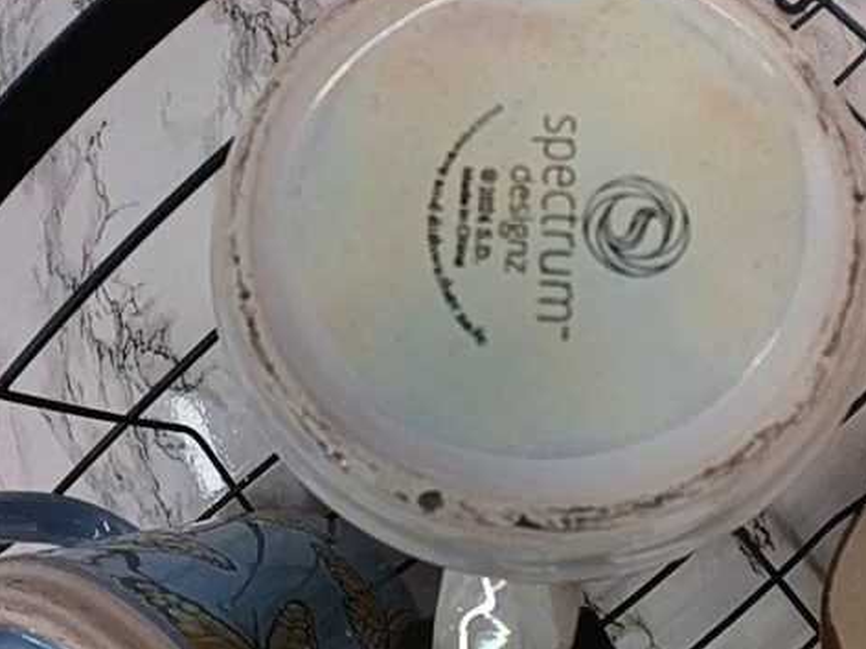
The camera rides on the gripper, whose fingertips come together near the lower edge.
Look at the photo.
In this picture, the blue-glazed ceramic mug is left of the gripper or right? Reply in plain English. Answer: From the hand's current position, the blue-glazed ceramic mug is to the left.
Please report the distance between the lens and the blue-glazed ceramic mug. I need it in millimetres. Reply in plain English. Answer: The distance between the lens and the blue-glazed ceramic mug is 85 millimetres.
